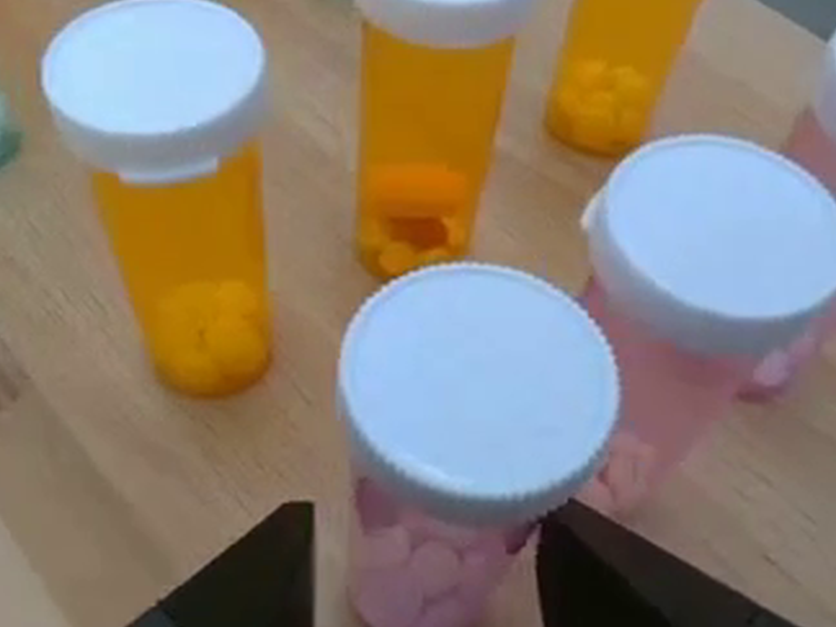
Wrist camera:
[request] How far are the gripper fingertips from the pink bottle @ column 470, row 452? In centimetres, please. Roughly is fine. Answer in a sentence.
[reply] The gap between the jaw tips and the pink bottle @ column 470, row 452 is about 4 cm.
